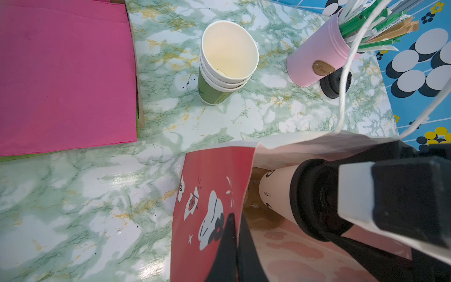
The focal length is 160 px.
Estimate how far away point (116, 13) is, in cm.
27.4
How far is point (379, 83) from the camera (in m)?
0.643
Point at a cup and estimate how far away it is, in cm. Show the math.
Position in the image: (229, 51)
Edges: (199, 61), (257, 64)
Size in pixels = sqrt((257 - 199)^2 + (64 - 61)^2) = 58 px
True size: about 8.9 cm
Depth = focal length * true size / size in pixels = 160 * 8.9 / 58 = 24.6 cm
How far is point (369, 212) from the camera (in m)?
0.079
